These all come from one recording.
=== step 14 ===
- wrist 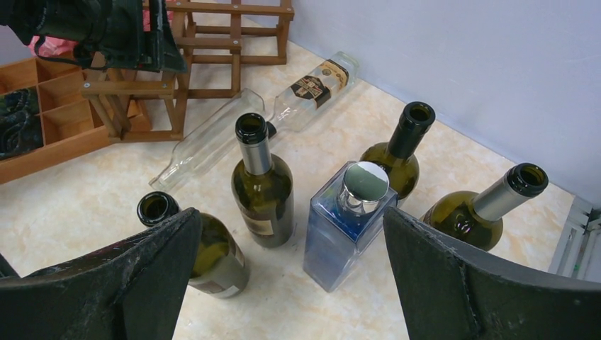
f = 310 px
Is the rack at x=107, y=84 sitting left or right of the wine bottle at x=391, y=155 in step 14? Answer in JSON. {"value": "left"}
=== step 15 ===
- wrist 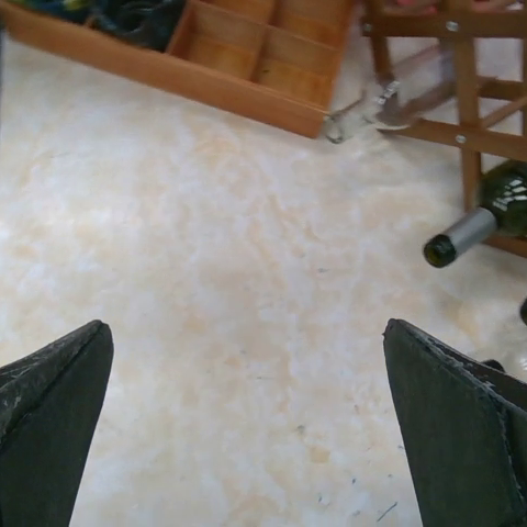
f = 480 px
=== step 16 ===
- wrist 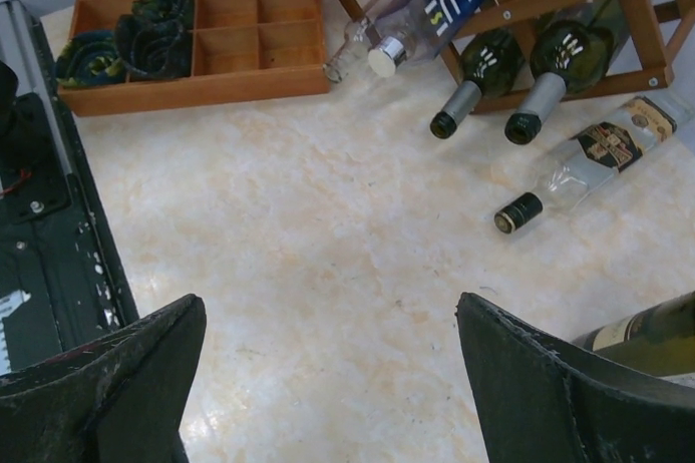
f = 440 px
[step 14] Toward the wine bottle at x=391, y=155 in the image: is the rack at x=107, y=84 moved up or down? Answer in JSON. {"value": "down"}
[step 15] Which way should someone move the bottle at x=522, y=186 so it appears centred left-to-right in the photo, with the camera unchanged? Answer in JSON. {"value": "left"}
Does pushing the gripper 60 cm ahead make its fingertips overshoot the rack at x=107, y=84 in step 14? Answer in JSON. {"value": true}
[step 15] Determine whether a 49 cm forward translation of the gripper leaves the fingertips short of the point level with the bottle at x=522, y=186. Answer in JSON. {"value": false}
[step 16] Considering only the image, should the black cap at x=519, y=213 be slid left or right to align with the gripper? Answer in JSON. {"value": "left"}
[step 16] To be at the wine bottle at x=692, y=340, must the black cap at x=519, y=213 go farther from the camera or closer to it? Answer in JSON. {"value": "closer"}
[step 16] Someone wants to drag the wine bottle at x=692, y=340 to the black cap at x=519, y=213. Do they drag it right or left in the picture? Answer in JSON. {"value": "left"}
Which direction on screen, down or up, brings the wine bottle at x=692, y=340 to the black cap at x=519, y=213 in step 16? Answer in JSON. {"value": "up"}
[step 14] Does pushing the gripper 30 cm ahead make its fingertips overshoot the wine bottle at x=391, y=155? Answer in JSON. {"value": true}
